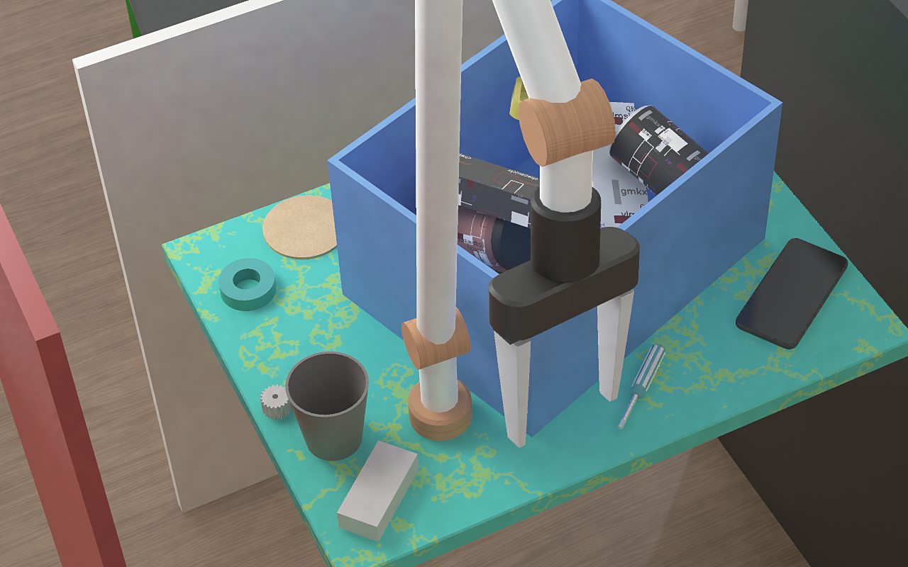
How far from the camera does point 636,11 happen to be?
12.658 ft

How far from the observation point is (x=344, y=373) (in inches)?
82.93

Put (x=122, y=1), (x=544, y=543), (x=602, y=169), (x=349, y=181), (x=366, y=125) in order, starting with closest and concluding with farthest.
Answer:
(x=349, y=181)
(x=602, y=169)
(x=366, y=125)
(x=544, y=543)
(x=122, y=1)

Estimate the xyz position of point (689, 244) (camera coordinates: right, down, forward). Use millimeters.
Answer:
(259, -43, 2162)

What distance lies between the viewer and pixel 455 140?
1.765 m

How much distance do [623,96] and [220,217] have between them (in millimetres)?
638

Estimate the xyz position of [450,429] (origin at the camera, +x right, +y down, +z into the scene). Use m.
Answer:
(-0.004, 0.157, 2.113)

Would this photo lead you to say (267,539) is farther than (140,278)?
Yes

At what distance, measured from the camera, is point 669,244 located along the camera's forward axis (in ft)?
6.971

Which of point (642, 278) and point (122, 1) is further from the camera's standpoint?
point (122, 1)

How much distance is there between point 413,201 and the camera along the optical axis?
226.2cm

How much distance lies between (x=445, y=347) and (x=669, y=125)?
1.271 feet

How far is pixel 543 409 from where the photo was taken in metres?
2.112

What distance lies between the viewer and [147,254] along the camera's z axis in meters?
2.669

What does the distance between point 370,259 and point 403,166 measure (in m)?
0.118

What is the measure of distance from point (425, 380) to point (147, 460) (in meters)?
1.207

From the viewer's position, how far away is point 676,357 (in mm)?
2195
